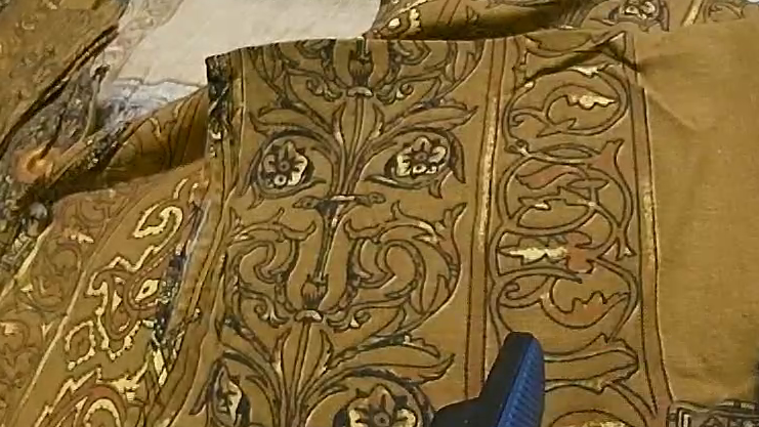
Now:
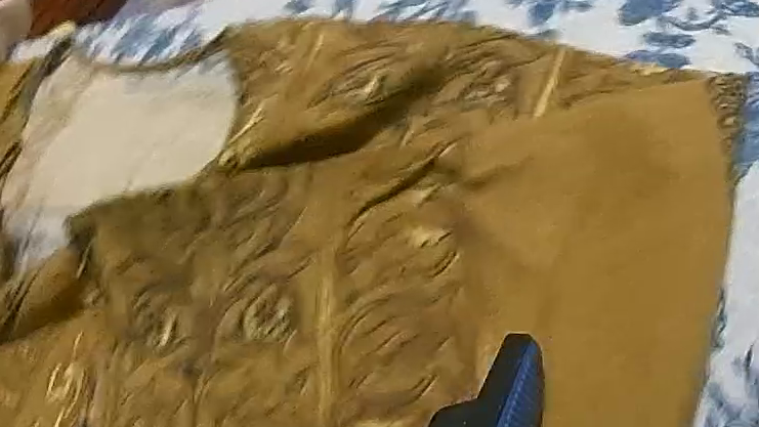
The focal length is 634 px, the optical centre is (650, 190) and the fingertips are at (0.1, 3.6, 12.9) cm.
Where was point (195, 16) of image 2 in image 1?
out of view
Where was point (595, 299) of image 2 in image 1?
[745, 163]
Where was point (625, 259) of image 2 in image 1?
out of view
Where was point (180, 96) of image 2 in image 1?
out of view
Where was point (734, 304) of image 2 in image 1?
out of view
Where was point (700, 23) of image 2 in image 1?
out of view
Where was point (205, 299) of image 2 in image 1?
[351, 144]
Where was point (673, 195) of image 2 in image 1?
out of view
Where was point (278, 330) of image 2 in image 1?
[431, 171]
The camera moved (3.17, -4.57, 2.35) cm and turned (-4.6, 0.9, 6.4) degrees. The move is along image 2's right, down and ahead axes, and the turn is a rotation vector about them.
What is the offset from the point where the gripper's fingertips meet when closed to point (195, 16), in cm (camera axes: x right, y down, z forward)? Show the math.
Same point in image 1: out of view, so can't triangulate
Depth ≈ 23.0 cm
Right of the camera ≈ -21.2 cm
Down from the camera ≈ -8.1 cm
From the fingertips = (right, down, depth) - fingertips = (-21.2, -8.1, 23.0) - (0.1, 3.6, 12.9) = (-21.3, -11.7, 10.1) cm
If I closed now, would that point be between the fingertips? no
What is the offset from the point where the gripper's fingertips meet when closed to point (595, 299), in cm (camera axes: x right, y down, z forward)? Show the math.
Same point in image 1: (745, 163)
Lens distortion: small
Corrected for the turn = (745, 163) rotated by (4.6, -0.9, -6.4) degrees = (729, 102)
Parallax in y = 102 - 299 = -197 px
Pixels from centre = 102 - 190 = -88 px
Depth = (focal length * move down - pixels from centre * move ahead) / parallax = (634 * (-4.57) - (-88) * 2.35) / (-197) = (-2897.38 - (-206.8)) / (-197) = -2690.58 / (-197) = 13.7 cm
Right of the camera = (x - centre x) * depth / focal length = (595 - 650) * 13.7 / 634 = -1.2 cm
Down from the camera = (y - centre y) * depth / focal length = (299 - 190) * 13.7 / 634 = 2.4 cm
From the fingertips = (right, down, depth) - fingertips = (-1.2, 2.4, 13.7) - (0.1, 3.6, 12.9) = (-1.3, -1.2, 0.8) cm
If I closed now, would that point be between the fingertips? maybe
